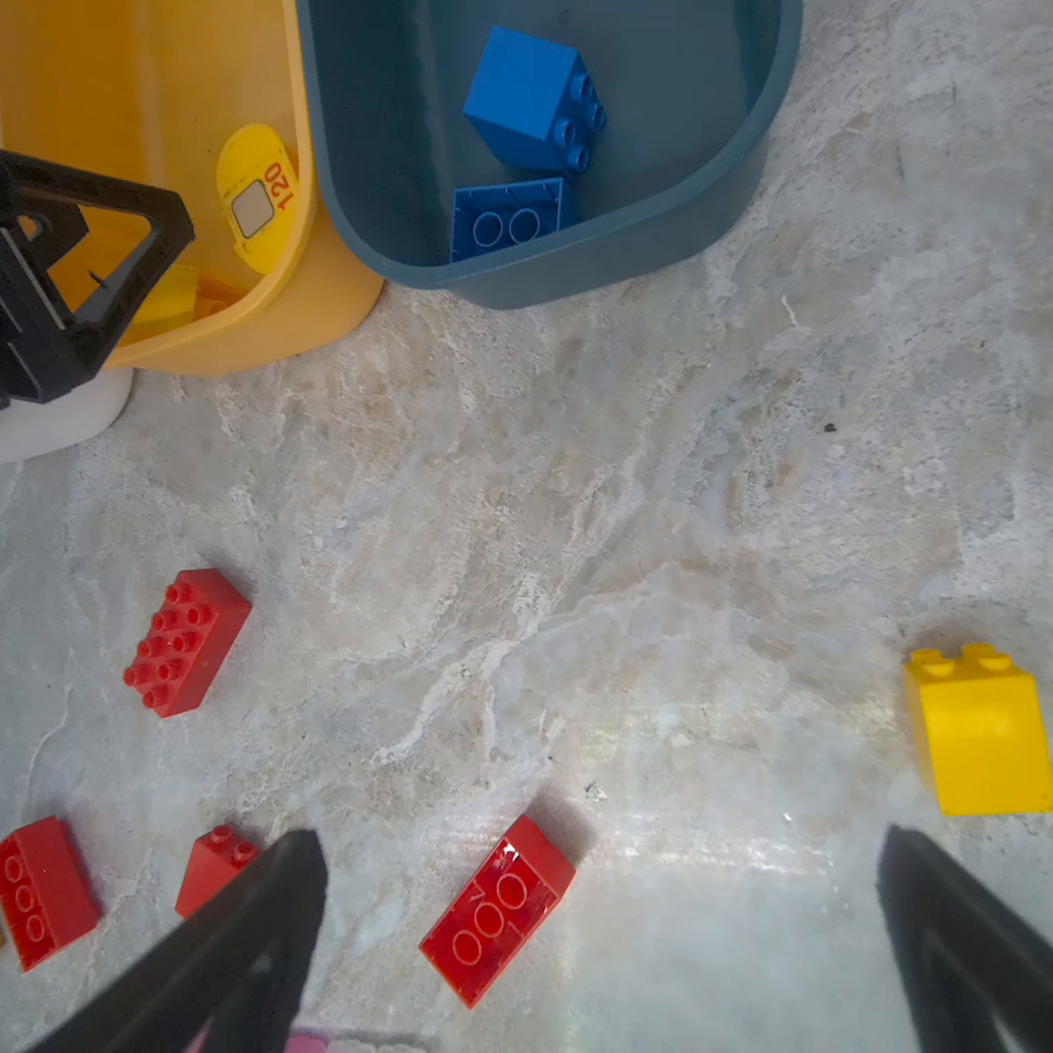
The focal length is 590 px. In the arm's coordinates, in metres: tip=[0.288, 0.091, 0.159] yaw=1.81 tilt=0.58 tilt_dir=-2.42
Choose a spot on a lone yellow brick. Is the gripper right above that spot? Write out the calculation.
Lone yellow brick: pixel (981, 738)
Going straight down, the gripper lands at: (704, 676)
Offset right in the picture ≈ 0.087 m
Offset up in the picture ≈ -0.007 m
Picture right, in the arm's axes = (cos(yaw), sin(yaw)) = (cos(1.81), sin(1.81)) = (-0.237, 0.972)
Picture up, in the arm's axes = (-sin(yaw), cos(yaw)) = (-0.972, -0.237)
Move = offset right × picture right + offset up × picture up = 0.087 × (-0.237, 0.972) + (-0.007) × (-0.972, -0.237) = (-0.014, 0.086) m
Target = tip + move = (0.288, 0.091) + (-0.014, 0.086) = (0.274, 0.177) m
Length of the move = √((-0.014)² + 0.086²) = 0.087 m
Lined up (within 0.02 m)? 0.087 ≥ 0.02, so no
